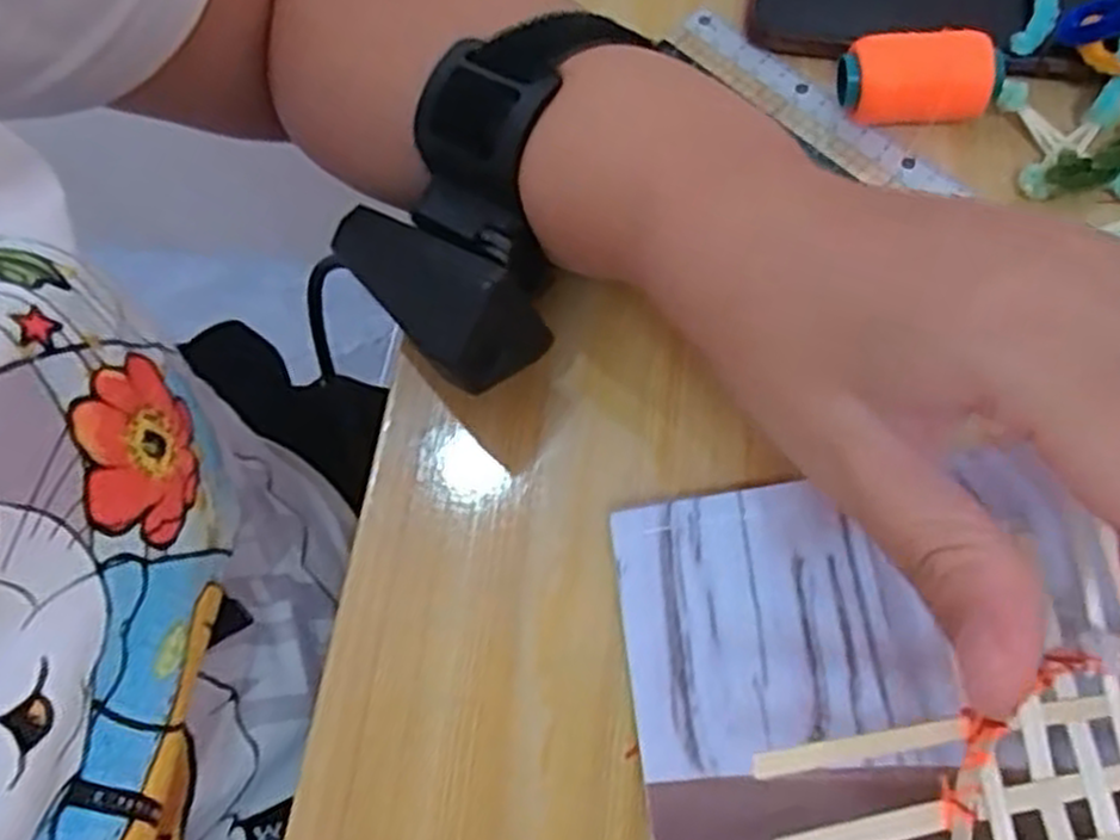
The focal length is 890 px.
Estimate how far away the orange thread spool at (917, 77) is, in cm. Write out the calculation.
Edges: (837, 84), (999, 73)
Real size ≈ 5.7 cm
Size in pixels = √((999 − 837)² + (84 − 73)²) = 162 px
Depth = focal length × real size / size in pixels = 890 × 5.7 / 162 = 31.3 cm
